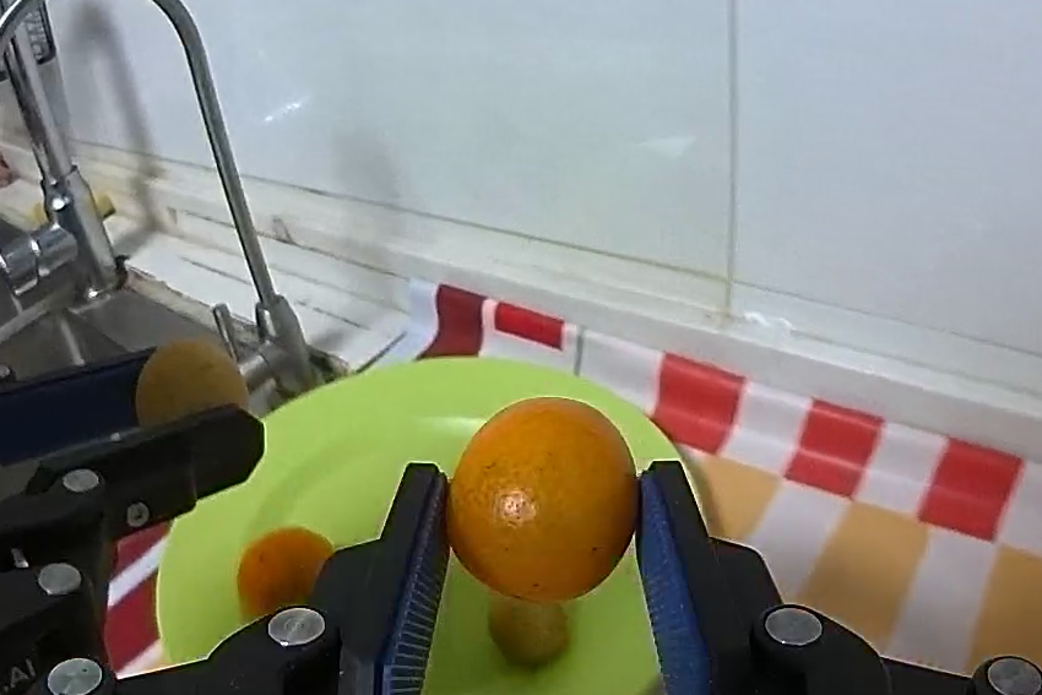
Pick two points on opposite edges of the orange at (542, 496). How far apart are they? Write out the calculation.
Real size: about 3.3 cm
Edge pixels: (542, 397), (542, 602)
Apparent size = 602 - 397 = 205 px
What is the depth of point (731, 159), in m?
0.307
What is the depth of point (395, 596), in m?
0.085
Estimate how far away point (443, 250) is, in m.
0.424
